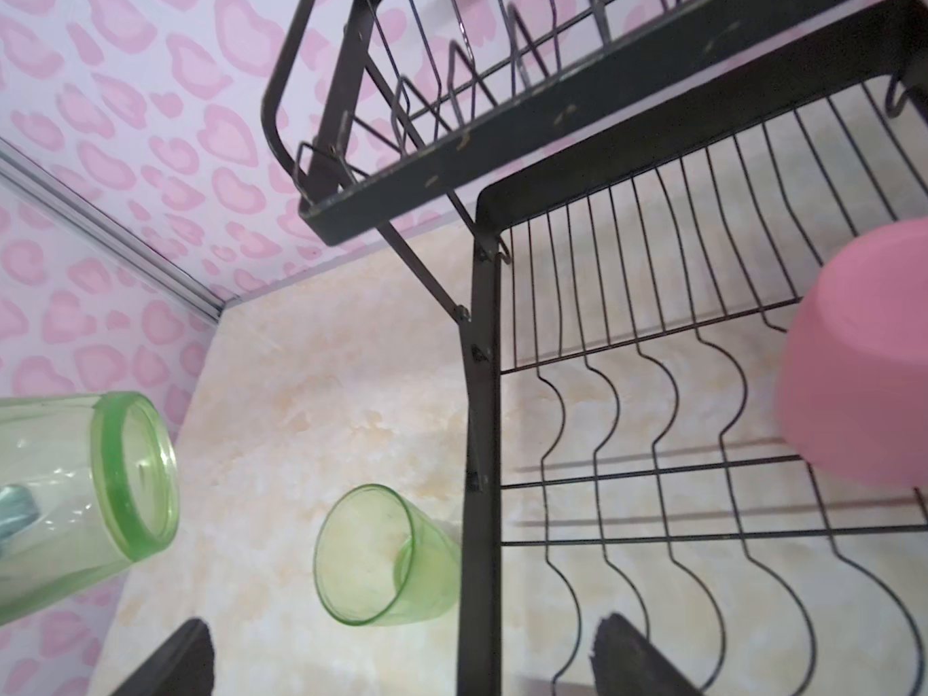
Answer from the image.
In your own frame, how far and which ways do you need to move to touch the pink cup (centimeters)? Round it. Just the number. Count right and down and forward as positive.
(+18, -3, +8)
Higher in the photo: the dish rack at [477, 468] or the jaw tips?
the dish rack at [477, 468]
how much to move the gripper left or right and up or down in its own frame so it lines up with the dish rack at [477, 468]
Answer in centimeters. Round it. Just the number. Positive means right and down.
(+6, +9)
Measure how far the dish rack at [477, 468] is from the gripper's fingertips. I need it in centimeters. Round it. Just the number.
21
